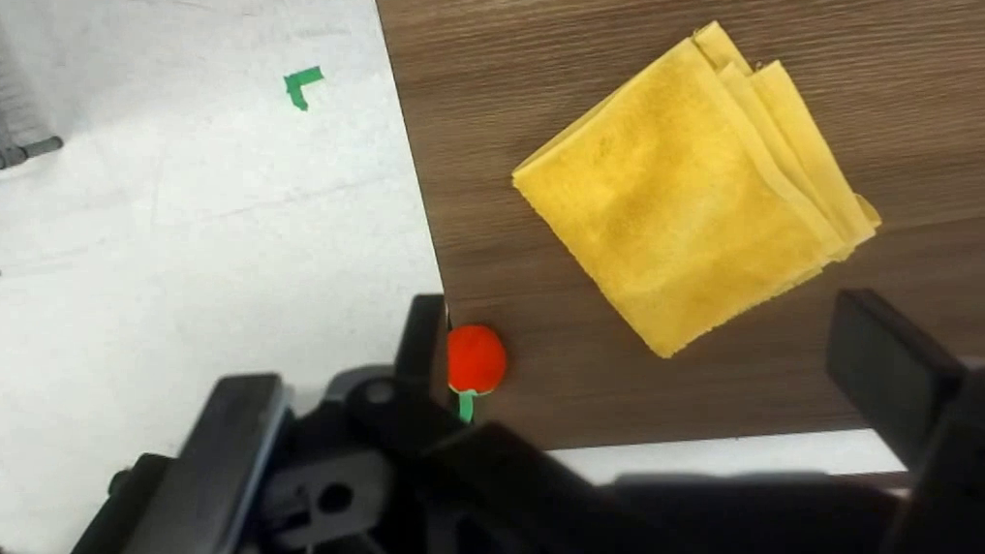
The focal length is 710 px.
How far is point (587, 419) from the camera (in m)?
0.59
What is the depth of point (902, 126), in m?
0.47
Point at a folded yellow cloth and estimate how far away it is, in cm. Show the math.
Location: (687, 197)
Opposite edges: (592, 278), (810, 114)
Size in the image = sqrt((810 - 592)^2 + (278 - 114)^2) = 273 px
True size ≈ 18.8 cm
Depth = focal length * true size / size in the image = 710 * 18.8 / 273 = 48.9 cm
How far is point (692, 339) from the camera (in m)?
0.54
